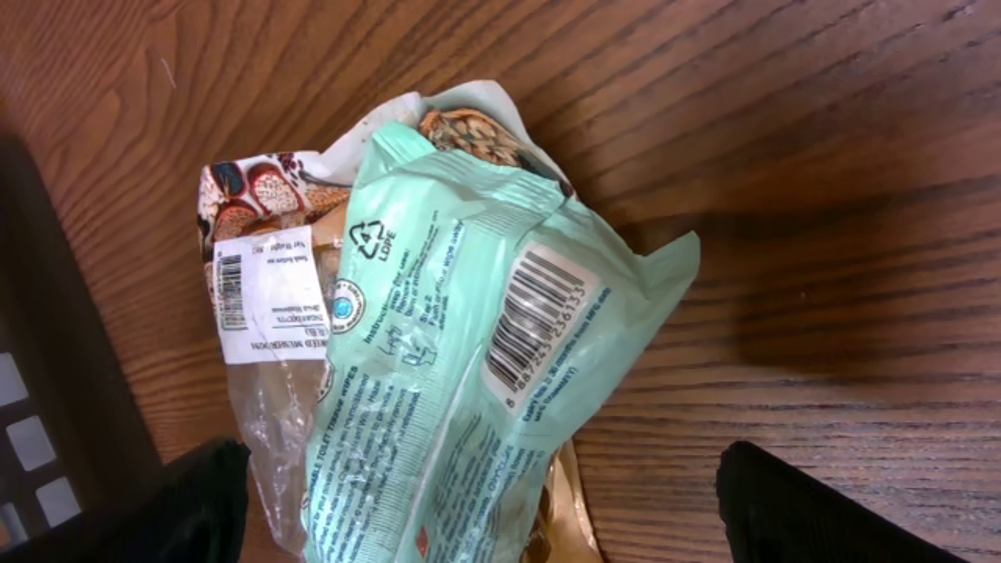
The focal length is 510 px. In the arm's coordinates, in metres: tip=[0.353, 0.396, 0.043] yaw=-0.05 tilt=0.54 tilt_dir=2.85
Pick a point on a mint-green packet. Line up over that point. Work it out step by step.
Mint-green packet: at (454, 344)
Where the gripper would land: (495, 463)
Gap right in the image ≈ -0.019 m
Gap up in the image ≈ 0.015 m
Image right, in the arm's axes = (cos(yaw), sin(yaw)) = (cos(-0.05), sin(-0.05)) = (0.999, -0.050)
Image up, in the arm's axes = (-sin(yaw), cos(yaw)) = (0.050, 0.999)
Move = gap right × image right + gap up × image up = -0.019 × (0.999, -0.050) + 0.015 × (0.050, 0.999) = (-0.018, 0.016) m
Target = tip + move = (0.353, 0.396) + (-0.018, 0.016) = (0.335, 0.412) m
Distance to move = √((-0.018)² + 0.016²) = 0.024 m
Lined up to begin with (within 0.02 m)? 0.024 ≥ 0.02, so no
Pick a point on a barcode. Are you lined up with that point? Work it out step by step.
Barcode: at (538, 313)
Where the gripper would land: (495, 463)
Gap right in the image ≈ 0.003 m
Gap up in the image ≈ 0.027 m
Image right, in the arm's axes = (cos(yaw), sin(yaw)) = (cos(-0.05), sin(-0.05)) = (0.999, -0.050)
Image up, in the arm's axes = (-sin(yaw), cos(yaw)) = (0.050, 0.999)
Move = gap right × image right + gap up × image up = 0.003 × (0.999, -0.050) + 0.027 × (0.050, 0.999) = (0.004, 0.027) m
Target = tip + move = (0.353, 0.396) + (0.004, 0.027) = (0.357, 0.423) m
Distance to move = √(0.004² + 0.027²) = 0.027 m
Lined up (within 0.02 m)? 0.027 ≥ 0.02, so no
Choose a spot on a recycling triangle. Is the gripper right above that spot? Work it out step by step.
Recycling triangle: at (371, 236)
Where the gripper would land: (495, 463)
Gap right in the image ≈ -0.044 m
Gap up in the image ≈ 0.036 m
Image right, in the arm's axes = (cos(yaw), sin(yaw)) = (cos(-0.05), sin(-0.05)) = (0.999, -0.050)
Image up, in the arm's axes = (-sin(yaw), cos(yaw)) = (0.050, 0.999)
Move = gap right × image right + gap up × image up = -0.044 × (0.999, -0.050) + 0.036 × (0.050, 0.999) = (-0.042, 0.038) m
Target = tip + move = (0.353, 0.396) + (-0.042, 0.038) = (0.311, 0.434) m
Distance to move = √((-0.042)² + 0.038²) = 0.057 m
Lined up (within 0.02 m)? 0.057 ≥ 0.02, so no
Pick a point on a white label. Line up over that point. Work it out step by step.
White label: at (268, 297)
Where the gripper would land: (495, 463)
Gap right in the image ≈ -0.090 m
Gap up in the image ≈ 0.011 m
Image right, in the arm's axes = (cos(yaw), sin(yaw)) = (cos(-0.05), sin(-0.05)) = (0.999, -0.050)
Image up, in the arm's axes = (-sin(yaw), cos(yaw)) = (0.050, 0.999)
Move = gap right × image right + gap up × image up = -0.090 × (0.999, -0.050) + 0.011 × (0.050, 0.999) = (-0.089, 0.015) m
Target = tip + move = (0.353, 0.396) + (-0.089, 0.015) = (0.264, 0.411) m
Distance to move = √((-0.089)² + 0.015²) = 0.090 m
Lined up to begin with (within 0.02 m)? 0.090 ≥ 0.02, so no
